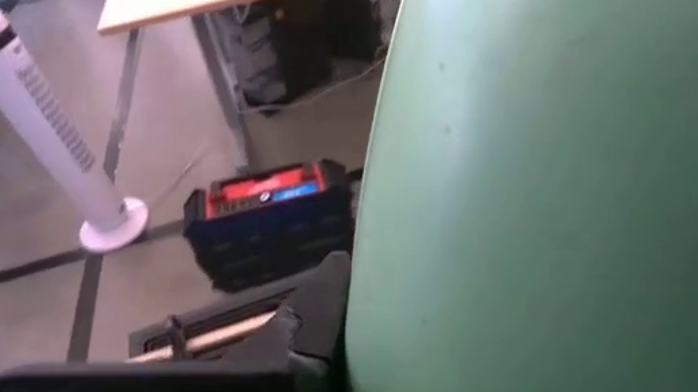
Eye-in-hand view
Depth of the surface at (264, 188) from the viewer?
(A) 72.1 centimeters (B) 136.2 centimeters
(B) 136.2 centimeters
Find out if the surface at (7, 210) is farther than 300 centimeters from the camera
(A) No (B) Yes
(A) No
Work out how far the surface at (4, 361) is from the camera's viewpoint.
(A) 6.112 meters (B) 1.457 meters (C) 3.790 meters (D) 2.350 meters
(B) 1.457 meters
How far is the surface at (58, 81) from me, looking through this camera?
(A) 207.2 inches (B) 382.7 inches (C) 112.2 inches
(C) 112.2 inches
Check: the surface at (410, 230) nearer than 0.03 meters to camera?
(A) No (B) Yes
(A) No
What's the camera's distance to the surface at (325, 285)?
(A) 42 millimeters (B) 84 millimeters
(B) 84 millimeters
